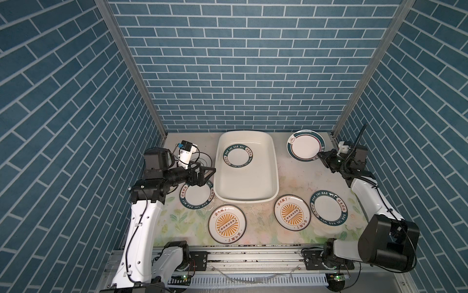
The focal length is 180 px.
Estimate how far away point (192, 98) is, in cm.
106.0
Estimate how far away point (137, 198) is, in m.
0.459
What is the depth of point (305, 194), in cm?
95.0
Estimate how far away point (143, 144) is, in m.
1.024
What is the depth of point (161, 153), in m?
0.534
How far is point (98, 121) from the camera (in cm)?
69.9
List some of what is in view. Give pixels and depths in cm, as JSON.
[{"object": "white plastic bin", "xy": [257, 182], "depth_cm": 99.4}]
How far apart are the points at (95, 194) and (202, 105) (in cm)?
68.8
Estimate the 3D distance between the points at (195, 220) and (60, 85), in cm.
70.5
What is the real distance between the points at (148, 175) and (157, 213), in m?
0.121
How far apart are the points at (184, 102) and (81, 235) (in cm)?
77.2
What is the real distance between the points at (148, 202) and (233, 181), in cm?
57.8
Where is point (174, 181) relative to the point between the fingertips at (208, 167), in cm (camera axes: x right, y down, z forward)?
-8.5, 3.2, -12.2
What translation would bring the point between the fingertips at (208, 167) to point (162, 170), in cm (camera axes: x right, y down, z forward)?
-10.1, -0.7, -17.2
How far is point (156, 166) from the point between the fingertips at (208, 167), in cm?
21.3
